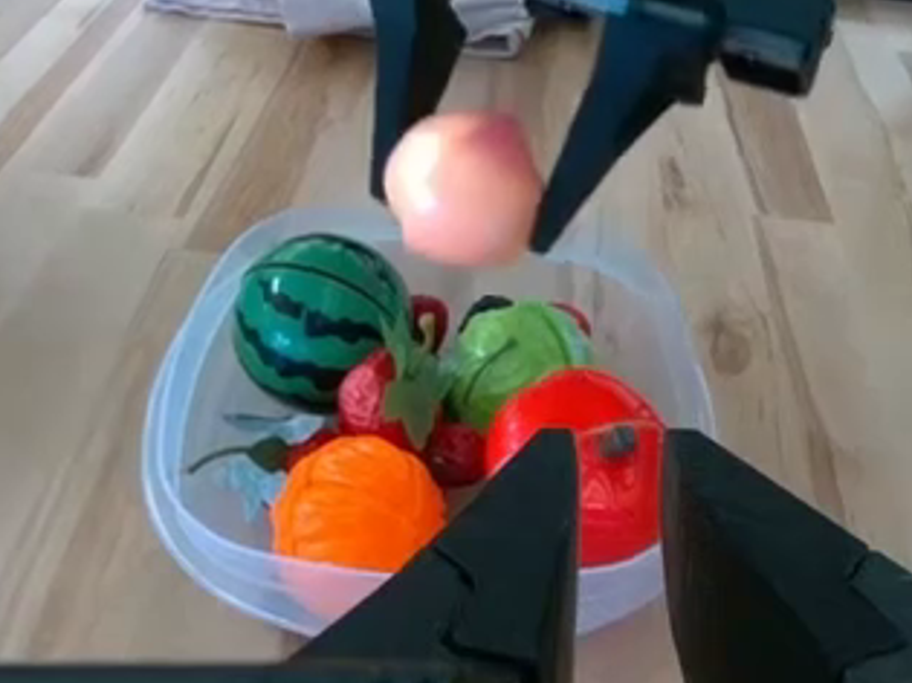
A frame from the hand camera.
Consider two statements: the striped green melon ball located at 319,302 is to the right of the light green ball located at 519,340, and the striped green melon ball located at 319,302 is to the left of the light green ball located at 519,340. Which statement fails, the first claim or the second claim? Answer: the first claim
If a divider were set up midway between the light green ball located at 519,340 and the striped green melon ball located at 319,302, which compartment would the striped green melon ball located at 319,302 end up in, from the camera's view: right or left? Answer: left
